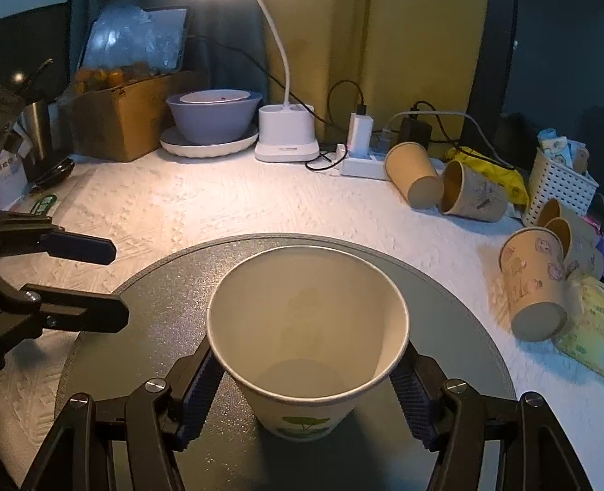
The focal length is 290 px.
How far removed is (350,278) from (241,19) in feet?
1.640

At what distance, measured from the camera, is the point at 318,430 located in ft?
0.333

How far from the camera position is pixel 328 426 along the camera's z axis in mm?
103

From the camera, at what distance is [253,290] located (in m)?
0.119

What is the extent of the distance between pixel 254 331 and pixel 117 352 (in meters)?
0.115

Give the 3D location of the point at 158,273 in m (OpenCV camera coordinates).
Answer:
(-0.122, 0.023, 0.220)

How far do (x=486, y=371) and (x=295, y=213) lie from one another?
0.242 meters

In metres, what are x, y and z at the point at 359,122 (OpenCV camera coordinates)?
(0.083, -0.180, 0.380)

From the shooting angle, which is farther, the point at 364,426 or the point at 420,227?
the point at 420,227

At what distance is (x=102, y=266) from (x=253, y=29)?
1.417 feet

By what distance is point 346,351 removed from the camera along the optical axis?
0.436 ft

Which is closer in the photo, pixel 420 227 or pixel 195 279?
pixel 195 279

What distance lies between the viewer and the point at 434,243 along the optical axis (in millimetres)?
284

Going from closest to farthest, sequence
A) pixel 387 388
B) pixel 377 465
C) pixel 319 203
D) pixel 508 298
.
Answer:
pixel 377 465 < pixel 387 388 < pixel 508 298 < pixel 319 203

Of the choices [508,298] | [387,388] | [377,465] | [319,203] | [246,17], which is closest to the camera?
[377,465]

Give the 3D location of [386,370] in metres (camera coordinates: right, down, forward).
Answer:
(0.025, 0.037, 0.076)

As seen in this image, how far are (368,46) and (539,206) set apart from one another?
13.84 inches

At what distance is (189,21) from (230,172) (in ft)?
1.275

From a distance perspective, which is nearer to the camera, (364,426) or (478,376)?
(364,426)

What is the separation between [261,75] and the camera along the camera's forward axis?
0.435 meters

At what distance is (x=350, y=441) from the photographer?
126 mm

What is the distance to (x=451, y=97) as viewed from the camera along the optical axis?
35.7 centimetres

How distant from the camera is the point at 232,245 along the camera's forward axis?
0.256 meters
